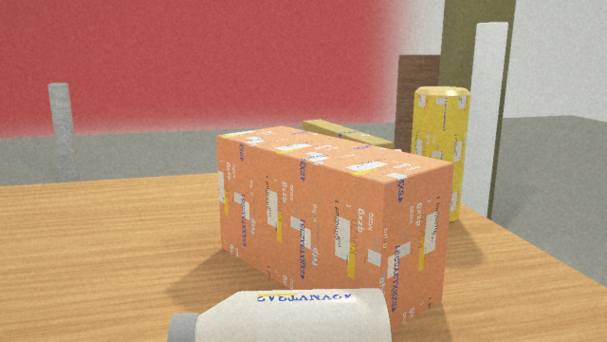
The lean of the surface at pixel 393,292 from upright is 0 degrees.
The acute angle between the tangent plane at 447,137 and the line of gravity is 0 degrees.
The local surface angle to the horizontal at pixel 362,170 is 1 degree.
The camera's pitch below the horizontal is 15 degrees.
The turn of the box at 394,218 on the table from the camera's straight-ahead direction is 41 degrees.
